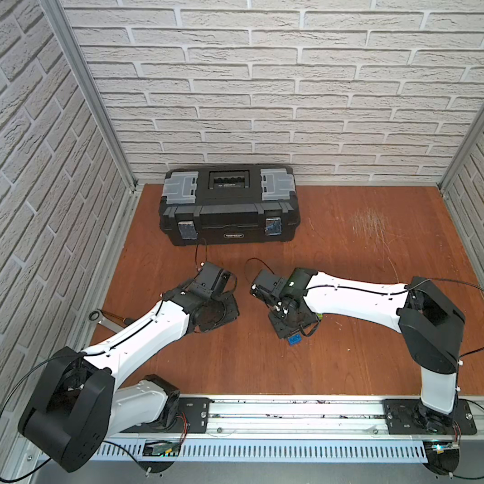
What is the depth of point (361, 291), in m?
0.544
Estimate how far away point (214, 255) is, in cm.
103.2
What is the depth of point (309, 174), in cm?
124.3
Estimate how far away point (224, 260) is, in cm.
101.9
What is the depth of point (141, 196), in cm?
118.9
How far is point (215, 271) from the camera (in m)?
0.690
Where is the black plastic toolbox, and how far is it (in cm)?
(215, 205), 93.4 cm
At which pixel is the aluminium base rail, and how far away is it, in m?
(230, 417), 0.768 m
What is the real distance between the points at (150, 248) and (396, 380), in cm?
79.4
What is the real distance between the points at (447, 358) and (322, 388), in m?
0.414
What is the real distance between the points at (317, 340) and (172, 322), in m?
0.450
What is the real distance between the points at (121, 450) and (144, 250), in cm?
52.3
